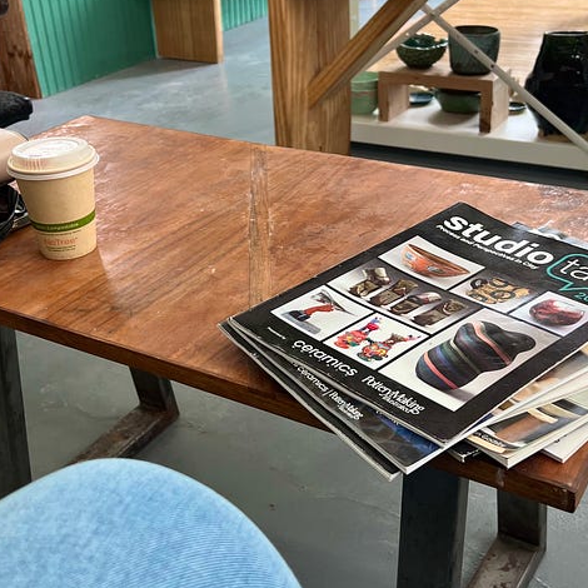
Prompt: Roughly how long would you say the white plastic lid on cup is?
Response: Taking its longest dimension, the white plastic lid on cup measures about 0.10 m.

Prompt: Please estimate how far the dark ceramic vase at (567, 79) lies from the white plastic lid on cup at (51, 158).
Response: As the crow flies, the dark ceramic vase at (567, 79) to the white plastic lid on cup at (51, 158) is 1.67 m.

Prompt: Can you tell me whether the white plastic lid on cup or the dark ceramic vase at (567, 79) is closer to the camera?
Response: Checking the white plastic lid on cup against the dark ceramic vase at (567, 79), the one with less depth is the white plastic lid on cup.

